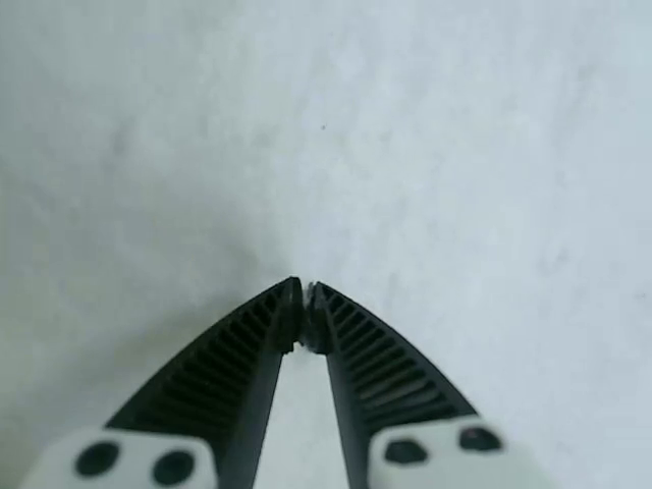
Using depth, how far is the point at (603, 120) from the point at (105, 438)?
0.22m
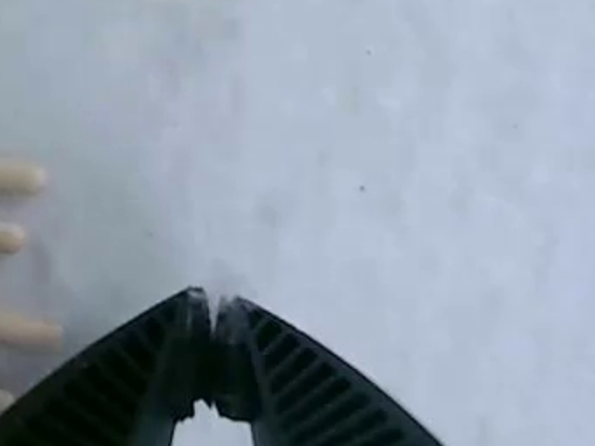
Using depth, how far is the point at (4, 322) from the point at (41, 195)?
0.02m
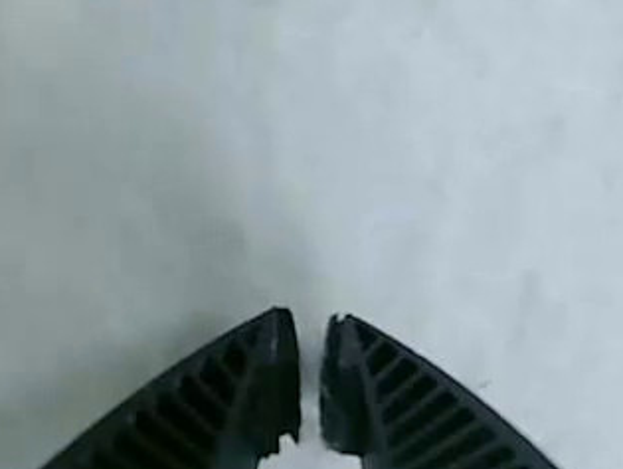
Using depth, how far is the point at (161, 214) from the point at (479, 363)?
0.06m
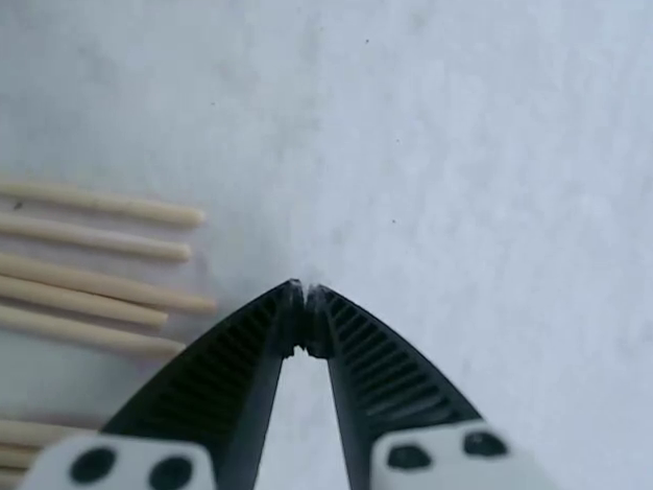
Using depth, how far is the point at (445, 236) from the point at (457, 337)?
0.03m
